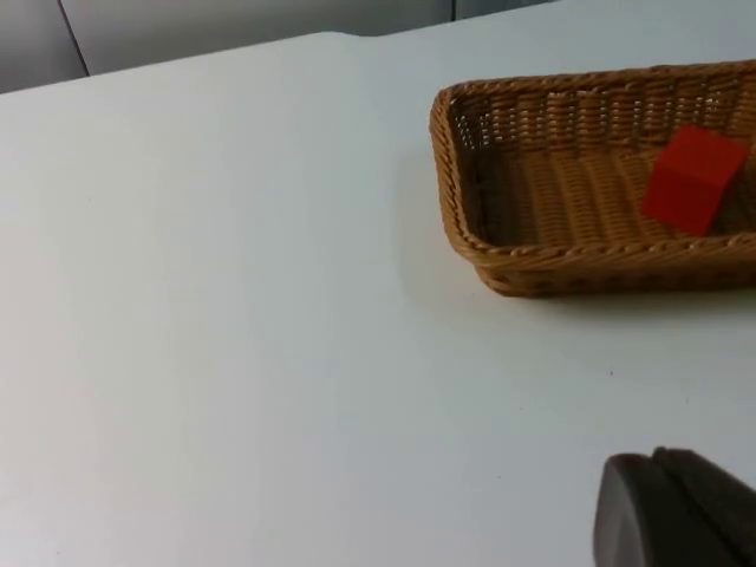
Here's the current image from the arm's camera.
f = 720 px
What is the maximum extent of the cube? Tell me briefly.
74 mm.
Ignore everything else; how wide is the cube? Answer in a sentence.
That'd be about 50 mm.
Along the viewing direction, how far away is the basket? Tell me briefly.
Somewhere near 475 mm.
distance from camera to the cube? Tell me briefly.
Depth: 512 mm.
